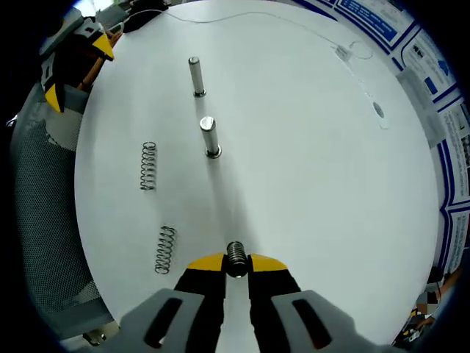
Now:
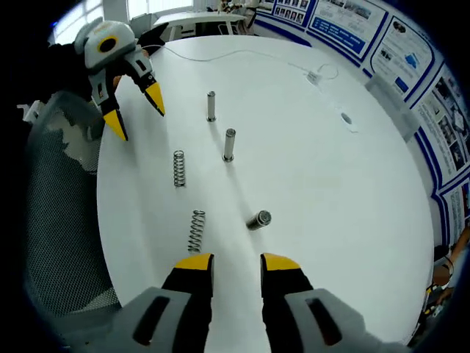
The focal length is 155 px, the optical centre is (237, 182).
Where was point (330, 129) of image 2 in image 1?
[360, 121]
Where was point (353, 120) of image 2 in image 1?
[385, 113]
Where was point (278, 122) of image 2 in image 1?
[294, 102]
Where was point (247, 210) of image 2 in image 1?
[230, 228]
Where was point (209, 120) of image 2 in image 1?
[197, 95]
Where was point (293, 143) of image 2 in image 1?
[310, 134]
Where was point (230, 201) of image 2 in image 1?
[209, 213]
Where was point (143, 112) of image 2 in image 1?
[125, 87]
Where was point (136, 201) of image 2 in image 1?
[108, 201]
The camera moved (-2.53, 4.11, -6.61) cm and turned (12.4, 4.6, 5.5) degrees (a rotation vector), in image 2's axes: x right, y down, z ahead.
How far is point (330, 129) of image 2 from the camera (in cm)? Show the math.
In image 1: (360, 121)
Lens distortion: too large to triangulate
Depth: about 29.6 cm
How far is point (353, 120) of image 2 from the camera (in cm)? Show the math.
In image 1: (385, 113)
Lens distortion: too large to triangulate
Depth: about 34.1 cm
